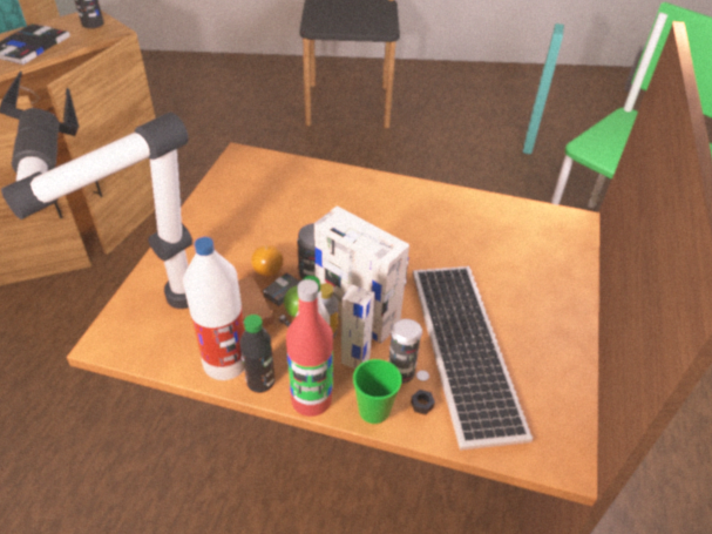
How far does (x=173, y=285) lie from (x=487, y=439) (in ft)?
2.238

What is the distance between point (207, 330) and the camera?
3.573 ft

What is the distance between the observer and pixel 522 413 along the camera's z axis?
1142mm

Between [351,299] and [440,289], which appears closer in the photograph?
[351,299]

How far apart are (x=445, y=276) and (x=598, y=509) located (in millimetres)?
549

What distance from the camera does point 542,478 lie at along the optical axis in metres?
1.069

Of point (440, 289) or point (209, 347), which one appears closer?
point (209, 347)

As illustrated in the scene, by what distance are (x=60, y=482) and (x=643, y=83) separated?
228.5 centimetres

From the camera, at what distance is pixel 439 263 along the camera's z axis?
1433 mm

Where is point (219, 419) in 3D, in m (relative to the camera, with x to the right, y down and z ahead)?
(-0.407, 0.457, 1.887)

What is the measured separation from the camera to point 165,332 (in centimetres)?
126.7

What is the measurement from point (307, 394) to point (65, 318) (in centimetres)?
139.1

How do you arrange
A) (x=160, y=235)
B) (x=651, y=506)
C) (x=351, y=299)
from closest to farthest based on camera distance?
(x=351, y=299), (x=160, y=235), (x=651, y=506)

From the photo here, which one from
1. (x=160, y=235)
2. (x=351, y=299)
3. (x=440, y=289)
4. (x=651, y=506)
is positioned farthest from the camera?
(x=651, y=506)

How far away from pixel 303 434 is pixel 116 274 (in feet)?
3.167

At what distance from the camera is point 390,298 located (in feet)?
3.896

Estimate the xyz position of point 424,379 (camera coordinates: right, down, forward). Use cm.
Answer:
(13.0, 21.5, 120.3)

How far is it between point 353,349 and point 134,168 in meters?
1.532

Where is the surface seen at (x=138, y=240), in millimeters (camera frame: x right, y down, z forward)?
(-838, -104, 2435)

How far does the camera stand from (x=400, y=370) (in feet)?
3.814

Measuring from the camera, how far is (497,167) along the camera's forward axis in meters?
2.847

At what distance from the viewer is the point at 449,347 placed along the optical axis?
48.81 inches

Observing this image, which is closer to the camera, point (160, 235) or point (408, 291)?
point (160, 235)
